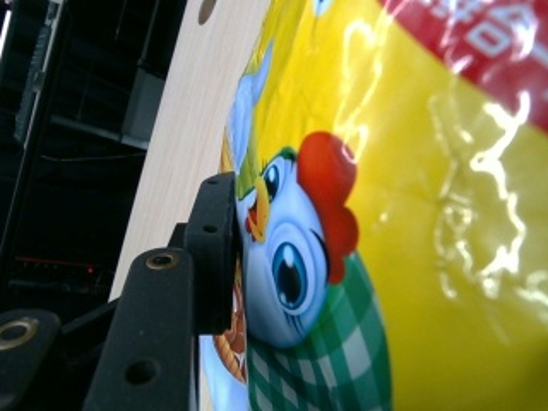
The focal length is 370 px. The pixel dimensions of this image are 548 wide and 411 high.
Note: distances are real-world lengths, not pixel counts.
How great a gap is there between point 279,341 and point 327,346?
1.4 centimetres

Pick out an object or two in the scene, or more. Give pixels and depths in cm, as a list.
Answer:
- pouch (432, 225): 5.7 cm

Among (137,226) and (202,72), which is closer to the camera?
(202,72)

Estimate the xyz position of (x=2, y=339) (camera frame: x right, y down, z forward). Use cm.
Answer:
(-4.6, 2.3, 6.1)

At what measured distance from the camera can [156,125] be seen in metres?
0.51

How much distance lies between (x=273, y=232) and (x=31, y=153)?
1338mm

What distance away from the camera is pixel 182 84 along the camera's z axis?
465 mm

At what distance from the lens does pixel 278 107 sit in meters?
0.09

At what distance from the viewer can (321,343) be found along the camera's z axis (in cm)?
7.2

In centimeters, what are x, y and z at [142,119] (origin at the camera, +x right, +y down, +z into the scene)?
(-57.7, -38.1, 161.6)

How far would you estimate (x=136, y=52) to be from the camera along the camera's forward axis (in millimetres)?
1204

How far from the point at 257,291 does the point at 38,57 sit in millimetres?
1557

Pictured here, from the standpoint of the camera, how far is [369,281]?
0.06m

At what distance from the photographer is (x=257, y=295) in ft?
0.29

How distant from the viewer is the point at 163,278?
0.248 ft

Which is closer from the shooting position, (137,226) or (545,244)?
(545,244)

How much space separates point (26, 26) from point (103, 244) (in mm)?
1010

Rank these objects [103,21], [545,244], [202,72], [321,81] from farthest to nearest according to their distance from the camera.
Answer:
[103,21], [202,72], [321,81], [545,244]
